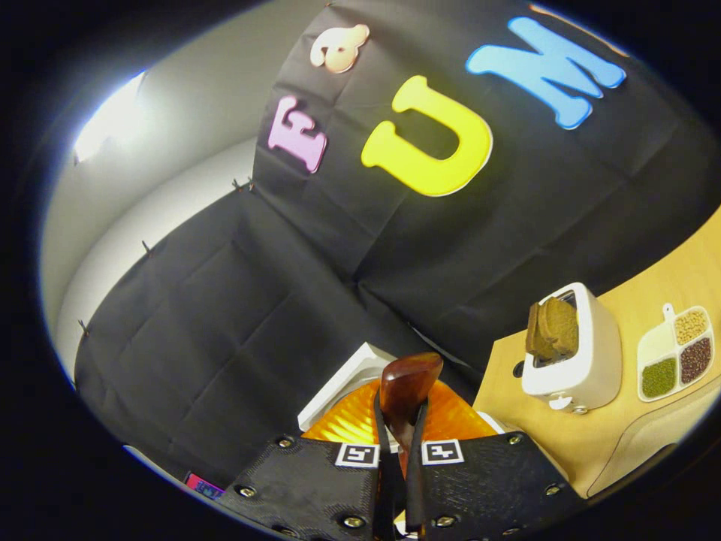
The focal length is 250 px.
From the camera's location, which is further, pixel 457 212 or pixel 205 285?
pixel 205 285

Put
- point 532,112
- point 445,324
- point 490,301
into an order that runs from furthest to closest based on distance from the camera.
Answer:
point 445,324
point 490,301
point 532,112

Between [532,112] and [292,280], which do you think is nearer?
[532,112]

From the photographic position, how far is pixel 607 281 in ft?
1.230

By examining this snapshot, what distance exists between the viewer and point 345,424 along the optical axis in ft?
0.277

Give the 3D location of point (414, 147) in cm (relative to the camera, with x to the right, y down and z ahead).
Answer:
(12.4, -35.0, 52.9)

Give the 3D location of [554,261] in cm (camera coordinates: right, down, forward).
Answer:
(46.7, -2.7, 45.6)

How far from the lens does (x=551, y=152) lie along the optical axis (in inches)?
12.85

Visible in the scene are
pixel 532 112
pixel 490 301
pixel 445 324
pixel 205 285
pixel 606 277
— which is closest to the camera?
pixel 532 112

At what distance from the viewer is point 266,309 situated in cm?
110.6

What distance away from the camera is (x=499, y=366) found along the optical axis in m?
0.581

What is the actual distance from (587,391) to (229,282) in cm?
130.2

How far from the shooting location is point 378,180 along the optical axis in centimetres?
65.4

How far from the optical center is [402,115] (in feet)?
1.622

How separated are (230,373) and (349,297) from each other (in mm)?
741

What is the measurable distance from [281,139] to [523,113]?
773 mm

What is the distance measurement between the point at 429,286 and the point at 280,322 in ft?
2.462

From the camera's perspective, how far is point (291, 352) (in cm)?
111.8

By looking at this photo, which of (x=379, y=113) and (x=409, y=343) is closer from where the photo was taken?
(x=379, y=113)

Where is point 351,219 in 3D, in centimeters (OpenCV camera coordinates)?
(-3.3, -18.2, 76.1)

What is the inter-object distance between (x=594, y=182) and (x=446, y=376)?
0.845 m

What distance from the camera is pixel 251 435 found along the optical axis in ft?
2.719

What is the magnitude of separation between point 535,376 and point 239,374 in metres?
1.158
